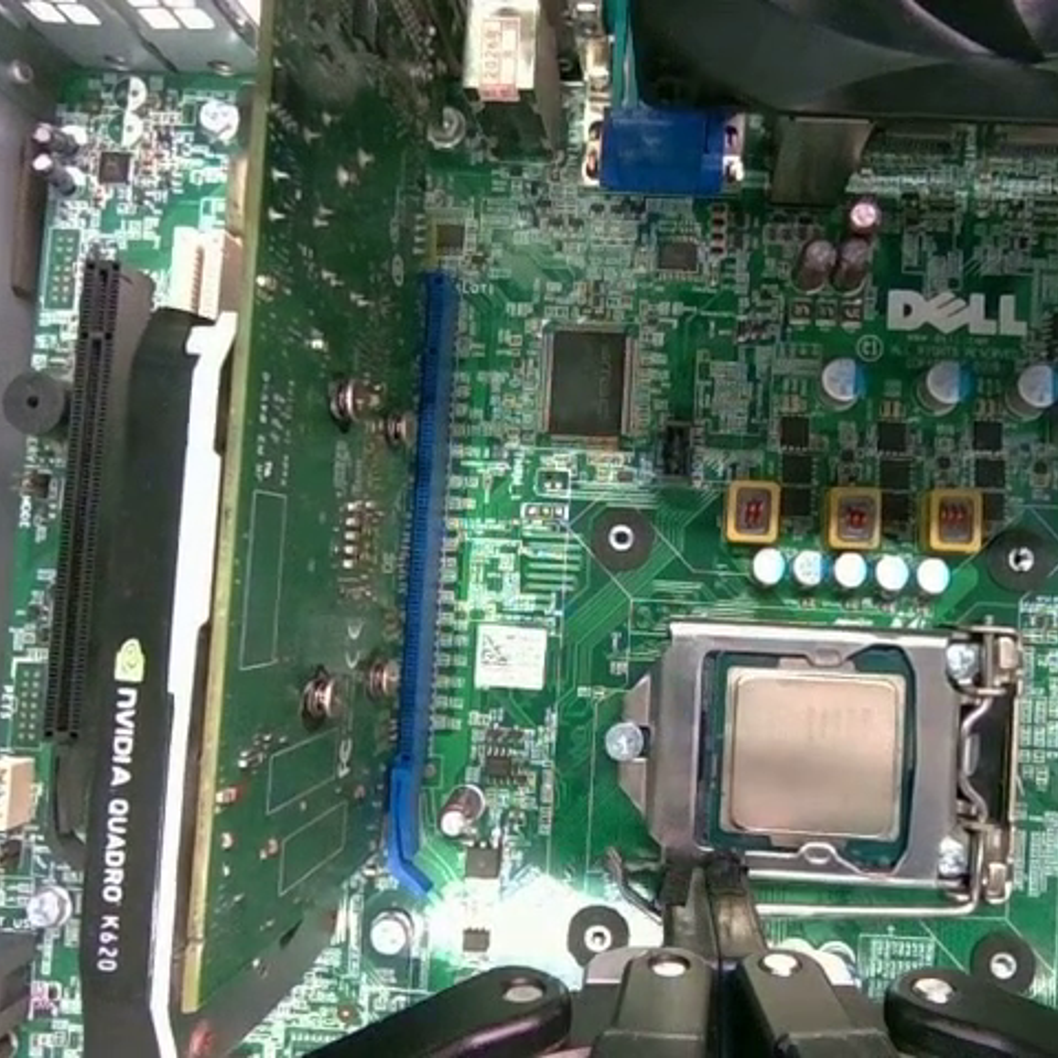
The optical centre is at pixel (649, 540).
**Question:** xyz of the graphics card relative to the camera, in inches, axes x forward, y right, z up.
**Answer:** (3.8, -2.3, -0.5)

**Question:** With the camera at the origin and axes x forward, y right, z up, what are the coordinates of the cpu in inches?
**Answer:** (6.2, 1.2, -1.5)

